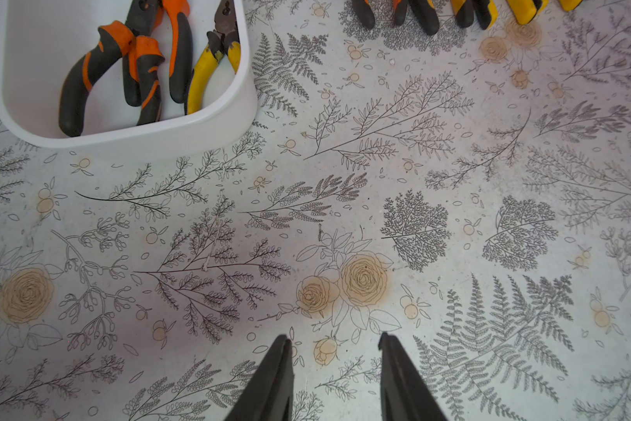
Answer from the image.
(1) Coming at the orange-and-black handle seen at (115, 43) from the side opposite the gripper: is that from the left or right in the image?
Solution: Left.
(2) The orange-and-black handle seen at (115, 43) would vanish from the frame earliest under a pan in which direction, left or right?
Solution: Right.
